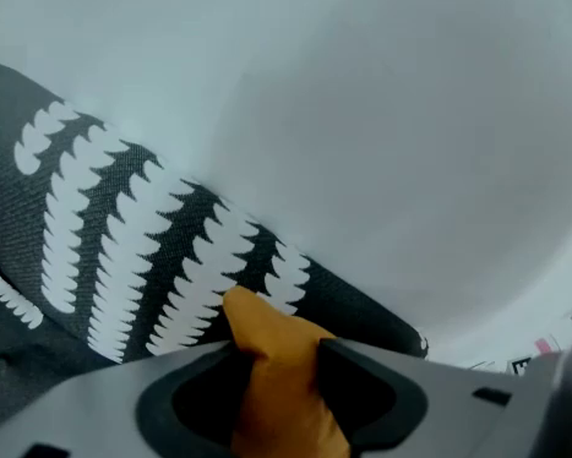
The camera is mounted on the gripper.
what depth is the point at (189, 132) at Roughly 0.134 meters from the viewpoint.
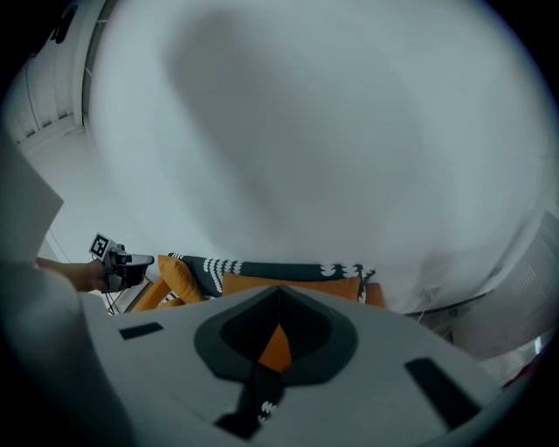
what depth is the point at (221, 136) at Roughly 0.271 meters from the viewpoint.
